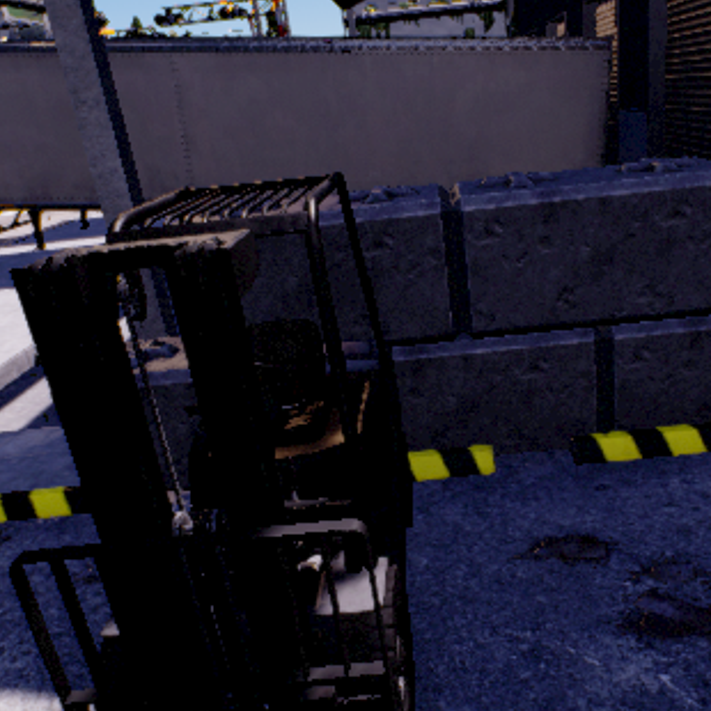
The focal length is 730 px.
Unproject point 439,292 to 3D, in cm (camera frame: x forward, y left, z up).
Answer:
(507, -61, 42)

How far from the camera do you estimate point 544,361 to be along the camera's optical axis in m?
5.16

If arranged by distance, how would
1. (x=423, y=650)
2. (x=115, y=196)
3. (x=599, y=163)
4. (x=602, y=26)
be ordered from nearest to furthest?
1. (x=423, y=650)
2. (x=115, y=196)
3. (x=599, y=163)
4. (x=602, y=26)

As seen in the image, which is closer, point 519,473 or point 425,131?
point 519,473

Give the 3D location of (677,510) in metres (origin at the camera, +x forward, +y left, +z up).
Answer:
(4.30, -2.03, -0.97)

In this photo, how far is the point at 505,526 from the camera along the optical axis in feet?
14.6

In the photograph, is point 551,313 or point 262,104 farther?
point 262,104

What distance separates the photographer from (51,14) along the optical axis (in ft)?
18.8

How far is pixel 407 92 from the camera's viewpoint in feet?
43.7

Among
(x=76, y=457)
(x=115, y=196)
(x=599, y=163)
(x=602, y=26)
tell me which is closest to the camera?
(x=76, y=457)

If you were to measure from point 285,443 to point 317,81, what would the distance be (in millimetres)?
11073

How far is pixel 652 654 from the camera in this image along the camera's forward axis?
3241 millimetres

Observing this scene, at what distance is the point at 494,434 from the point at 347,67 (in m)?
9.74

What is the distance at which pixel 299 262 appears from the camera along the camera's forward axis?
201 inches

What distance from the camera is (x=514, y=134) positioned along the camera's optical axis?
1333 cm

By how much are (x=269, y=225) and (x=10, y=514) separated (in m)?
3.76

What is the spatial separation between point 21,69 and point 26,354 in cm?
677

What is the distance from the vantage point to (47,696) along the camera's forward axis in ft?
12.3

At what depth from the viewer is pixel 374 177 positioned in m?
13.9

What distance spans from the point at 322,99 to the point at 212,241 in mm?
12026

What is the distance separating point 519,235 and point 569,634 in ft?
8.57

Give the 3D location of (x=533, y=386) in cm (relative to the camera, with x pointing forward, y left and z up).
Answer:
(523, -133, -23)

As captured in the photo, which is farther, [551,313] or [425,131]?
[425,131]
